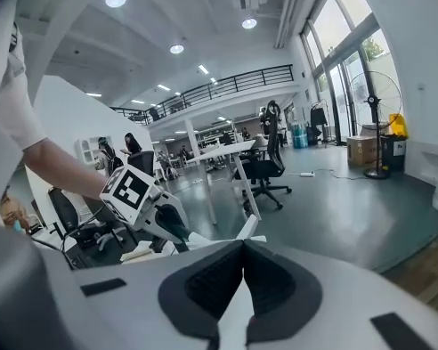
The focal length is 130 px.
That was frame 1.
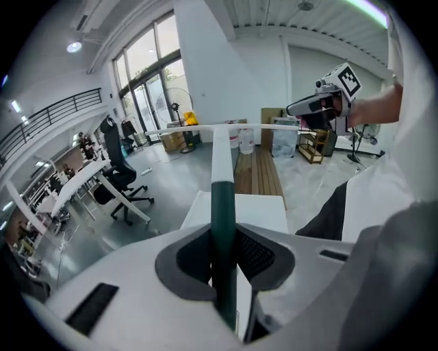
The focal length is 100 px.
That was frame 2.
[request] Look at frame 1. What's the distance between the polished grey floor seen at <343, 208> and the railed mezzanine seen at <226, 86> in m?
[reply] 6.00m
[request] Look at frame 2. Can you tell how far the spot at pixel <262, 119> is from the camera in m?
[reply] 2.11m
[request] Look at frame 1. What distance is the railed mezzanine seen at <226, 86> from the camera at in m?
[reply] 5.17m
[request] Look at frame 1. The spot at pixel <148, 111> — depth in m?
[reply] 6.11m
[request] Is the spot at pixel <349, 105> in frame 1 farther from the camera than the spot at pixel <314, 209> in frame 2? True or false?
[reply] true
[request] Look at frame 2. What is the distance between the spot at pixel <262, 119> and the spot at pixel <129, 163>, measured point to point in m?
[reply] 3.78m
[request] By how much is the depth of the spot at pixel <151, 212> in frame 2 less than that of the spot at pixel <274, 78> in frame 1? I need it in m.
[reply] 3.42m
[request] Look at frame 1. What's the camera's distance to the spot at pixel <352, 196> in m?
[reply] 0.99m
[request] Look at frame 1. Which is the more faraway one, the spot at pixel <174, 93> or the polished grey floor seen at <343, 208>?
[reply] the spot at pixel <174, 93>
